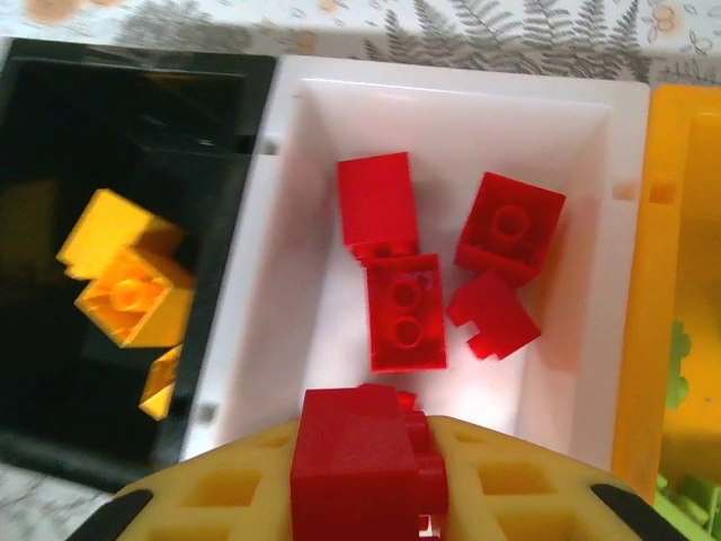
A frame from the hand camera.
The red lego at pixel [358, 445] and the white container at pixel [276, 327] are 4 inches apart.
Along the camera's viewing axis, the spot at pixel [481, 373] is 8 inches out.
Looking through the camera, the red lego at pixel [358, 445] is about 3 inches away.
The white container at pixel [276, 327] is at a depth of 7 inches.
Between the spot at pixel [290, 472] and the spot at pixel [132, 257], the one that comes first in depth is the spot at pixel [290, 472].
